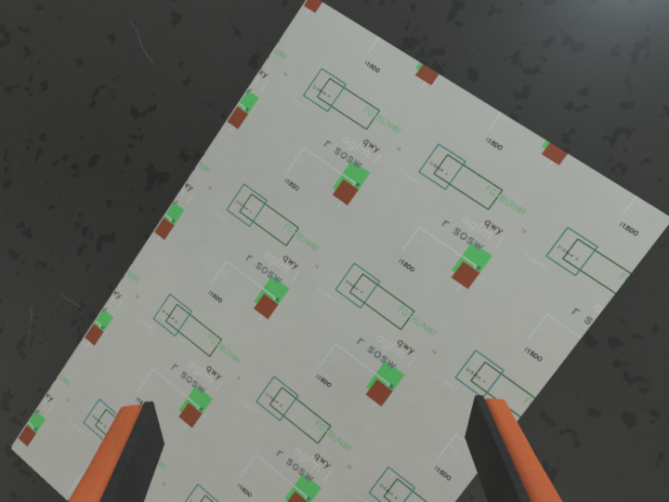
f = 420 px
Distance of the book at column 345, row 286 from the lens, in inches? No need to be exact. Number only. 6
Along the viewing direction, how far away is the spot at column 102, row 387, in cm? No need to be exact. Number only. 17
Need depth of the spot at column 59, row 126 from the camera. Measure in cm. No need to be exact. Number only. 19
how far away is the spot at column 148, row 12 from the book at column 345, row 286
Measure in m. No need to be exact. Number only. 0.15
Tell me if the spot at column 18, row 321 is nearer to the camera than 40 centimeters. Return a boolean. true
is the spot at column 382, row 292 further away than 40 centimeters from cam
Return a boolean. false
